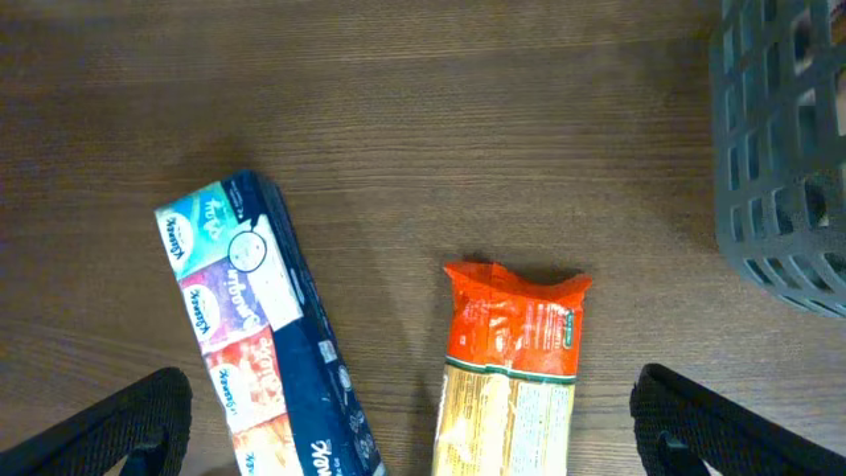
Query: Quick one: lateral offset from the jaws to the long orange-topped pasta packet? (in cm) No need to be exact. Just the number. Use signs: + is left.
Result: -6
Query: What is the depth gap between the gripper fingertips and the long orange-topped pasta packet, along the approach direction only? (in cm) No need to be exact. Just the number.
Result: 14
